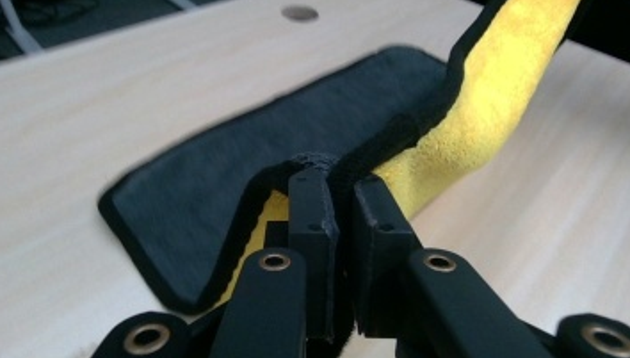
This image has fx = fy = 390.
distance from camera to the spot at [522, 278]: 25.9 centimetres.
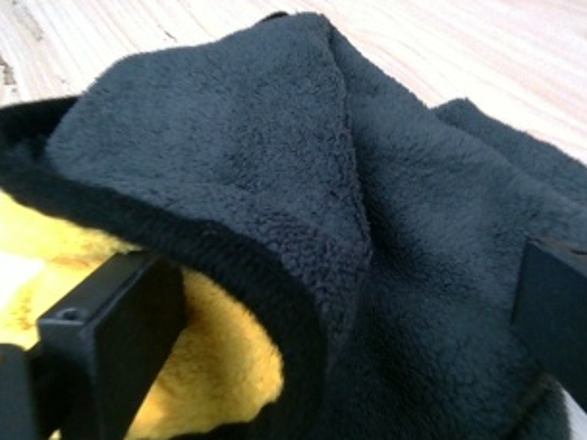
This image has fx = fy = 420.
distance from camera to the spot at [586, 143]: 15.5 centimetres.
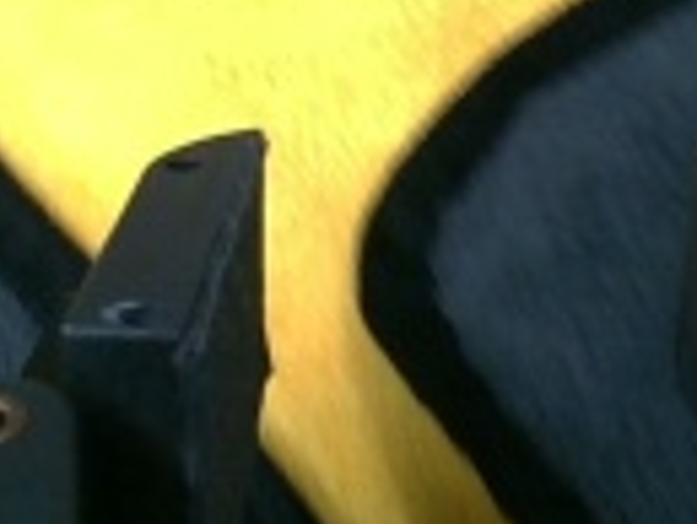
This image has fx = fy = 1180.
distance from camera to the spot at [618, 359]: 14.8 centimetres.
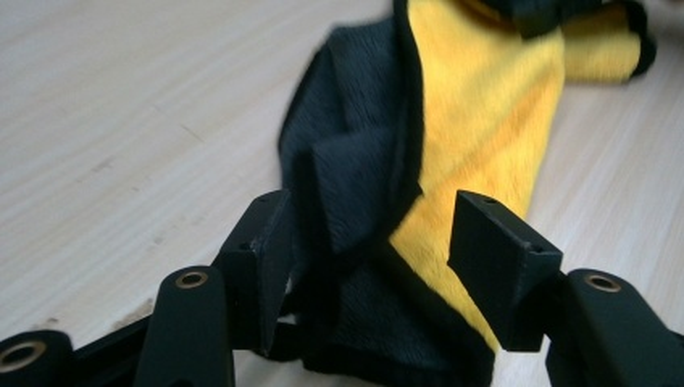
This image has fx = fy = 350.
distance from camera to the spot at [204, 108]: 20.5 centimetres.
